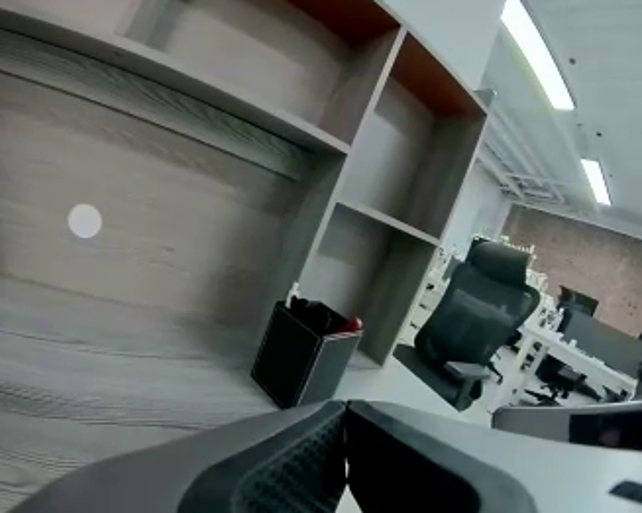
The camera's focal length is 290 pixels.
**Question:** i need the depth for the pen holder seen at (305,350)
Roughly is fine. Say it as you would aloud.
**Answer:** Thirty-three centimetres.

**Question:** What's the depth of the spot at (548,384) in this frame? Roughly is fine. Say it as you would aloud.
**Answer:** Two hundred thirty-four centimetres.

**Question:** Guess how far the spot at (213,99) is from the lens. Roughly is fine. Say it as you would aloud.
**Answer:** Thirty-five centimetres.

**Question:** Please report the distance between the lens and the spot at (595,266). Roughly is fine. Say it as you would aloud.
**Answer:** Three hundred thirty centimetres.

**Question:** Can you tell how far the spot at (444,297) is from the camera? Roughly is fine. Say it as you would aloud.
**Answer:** One hundred fifty-two centimetres.

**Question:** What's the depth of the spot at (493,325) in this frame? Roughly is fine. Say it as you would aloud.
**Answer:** One hundred twenty-four centimetres.

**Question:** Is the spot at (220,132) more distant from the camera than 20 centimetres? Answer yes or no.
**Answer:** Yes.

